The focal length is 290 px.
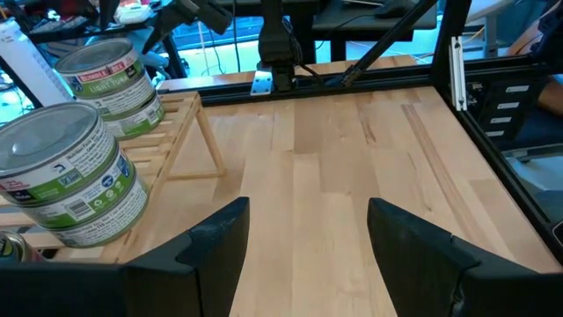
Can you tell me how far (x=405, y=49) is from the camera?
0.853 meters

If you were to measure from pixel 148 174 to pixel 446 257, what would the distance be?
0.297 m

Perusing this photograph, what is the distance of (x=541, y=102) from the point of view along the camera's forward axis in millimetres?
866

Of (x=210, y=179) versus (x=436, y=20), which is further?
(x=436, y=20)

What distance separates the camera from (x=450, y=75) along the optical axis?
598 mm

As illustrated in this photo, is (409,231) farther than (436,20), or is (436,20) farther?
(436,20)

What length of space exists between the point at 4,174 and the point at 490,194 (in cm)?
54.6

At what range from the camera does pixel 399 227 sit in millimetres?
82

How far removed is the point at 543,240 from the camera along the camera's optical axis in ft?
1.184

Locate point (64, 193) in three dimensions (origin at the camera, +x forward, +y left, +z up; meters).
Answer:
(0.198, 0.154, -0.022)

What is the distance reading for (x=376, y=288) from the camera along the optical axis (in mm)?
345

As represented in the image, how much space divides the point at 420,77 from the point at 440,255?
0.702 metres

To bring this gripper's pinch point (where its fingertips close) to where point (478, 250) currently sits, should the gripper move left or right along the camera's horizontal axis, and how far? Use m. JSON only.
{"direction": "right", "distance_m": 0.036}

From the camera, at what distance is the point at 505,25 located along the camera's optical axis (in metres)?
1.333

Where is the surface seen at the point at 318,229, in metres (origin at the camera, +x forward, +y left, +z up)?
(0.417, -0.051, -0.100)

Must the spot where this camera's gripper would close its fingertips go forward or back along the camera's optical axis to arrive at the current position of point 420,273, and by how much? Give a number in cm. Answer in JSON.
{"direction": "back", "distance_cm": 3.7}

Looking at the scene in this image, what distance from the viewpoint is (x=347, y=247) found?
0.391 metres

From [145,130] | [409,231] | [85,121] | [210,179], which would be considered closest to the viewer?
[409,231]

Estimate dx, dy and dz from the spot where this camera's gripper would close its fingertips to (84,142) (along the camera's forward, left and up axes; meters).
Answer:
(0.089, 0.150, 0.032)

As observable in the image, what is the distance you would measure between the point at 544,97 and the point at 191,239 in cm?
113.7

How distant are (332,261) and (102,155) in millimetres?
296

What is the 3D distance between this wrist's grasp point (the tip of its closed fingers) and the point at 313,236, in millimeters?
315

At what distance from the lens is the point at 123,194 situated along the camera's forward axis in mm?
235

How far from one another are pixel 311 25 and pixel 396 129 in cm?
50.5

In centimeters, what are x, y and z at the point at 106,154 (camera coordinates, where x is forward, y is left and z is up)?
(21.6, 13.6, 0.5)

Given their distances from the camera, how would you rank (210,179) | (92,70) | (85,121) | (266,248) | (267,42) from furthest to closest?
(267,42)
(210,179)
(266,248)
(92,70)
(85,121)
